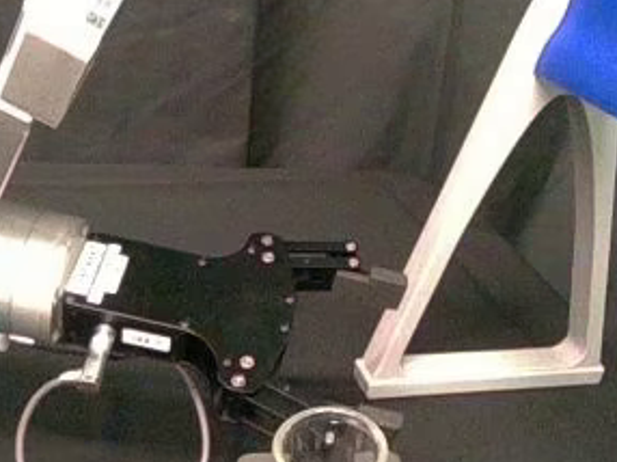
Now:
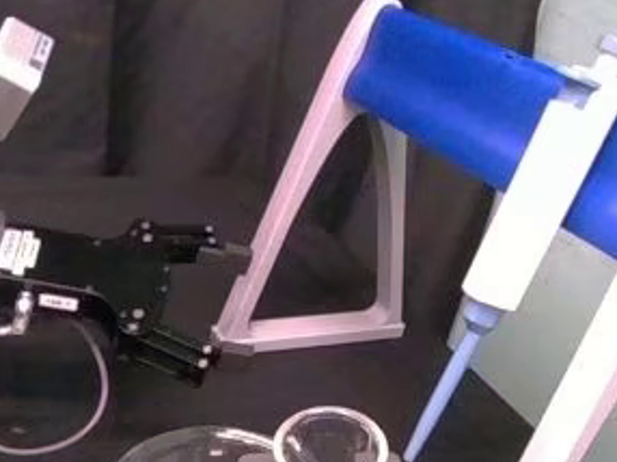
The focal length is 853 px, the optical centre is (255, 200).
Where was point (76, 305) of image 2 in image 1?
[169, 345]
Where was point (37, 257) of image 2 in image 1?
[122, 281]
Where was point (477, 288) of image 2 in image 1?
out of view
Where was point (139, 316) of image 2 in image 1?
[247, 365]
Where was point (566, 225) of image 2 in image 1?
out of view
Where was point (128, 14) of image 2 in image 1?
out of view
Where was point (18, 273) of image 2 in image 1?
[95, 300]
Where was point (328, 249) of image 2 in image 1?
[507, 262]
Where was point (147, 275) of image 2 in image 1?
[263, 308]
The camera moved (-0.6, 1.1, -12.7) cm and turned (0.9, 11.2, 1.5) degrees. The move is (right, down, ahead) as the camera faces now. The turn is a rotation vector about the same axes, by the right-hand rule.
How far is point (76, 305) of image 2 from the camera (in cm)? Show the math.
Same point in image 1: (169, 345)
Lens distortion: small
With the camera's turn undone = (169, 345) rotated by (-0.9, -11.2, -1.5) degrees = (-1, 369)
Shift in x = -1 - 76 = -77 px
Pixels from centre = -1 - 255 = -256 px
Depth = (focal length * move right - pixels from centre * move ahead) / shift = (853 * (-0.6) - (-256) * (-12.7)) / (-77) = (-511.8 - 3251.2) / (-77) = -3763 / (-77) = 48.9 cm
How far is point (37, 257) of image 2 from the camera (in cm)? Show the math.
Same point in image 1: (122, 281)
Lens distortion: small
With the camera's turn undone = (122, 281) rotated by (-0.9, -11.2, -1.5) degrees = (-54, 305)
Shift in x = -54 - 37 = -91 px
Pixels from centre = -54 - 255 = -309 px
Depth = (focal length * move right - pixels from centre * move ahead) / shift = (853 * (-0.6) - (-309) * (-12.7)) / (-91) = (-511.8 - 3924.3) / (-91) = -4436.1 / (-91) = 48.7 cm
